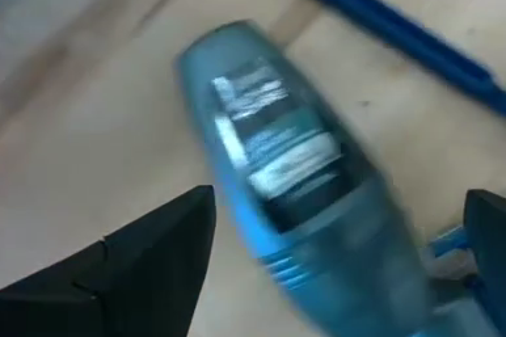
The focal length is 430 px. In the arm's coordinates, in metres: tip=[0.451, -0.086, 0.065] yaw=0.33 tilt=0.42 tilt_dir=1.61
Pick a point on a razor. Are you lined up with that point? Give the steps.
Razor: at (430, 57)
Where the gripper would land: (334, 201)
Offset right in the picture ≈ 0.042 m
Offset up in the picture ≈ 0.048 m
Picture right, in the arm's axes = (cos(yaw), sin(yaw)) = (cos(0.33), sin(0.33)) = (0.946, 0.324)
Picture up, in the arm's axes = (-sin(yaw), cos(yaw)) = (-0.324, 0.946)
Move = offset right × picture right + offset up × picture up = 0.042 × (0.946, 0.324) + 0.048 × (-0.324, 0.946) = (0.024, 0.059) m
Target = tip + move = (0.451, -0.086) + (0.024, 0.059) = (0.475, -0.027) m
Length of the move = √(0.024² + 0.059²) = 0.064 m
Lined up (within 0.02 m)? 0.064 ≥ 0.02, so no
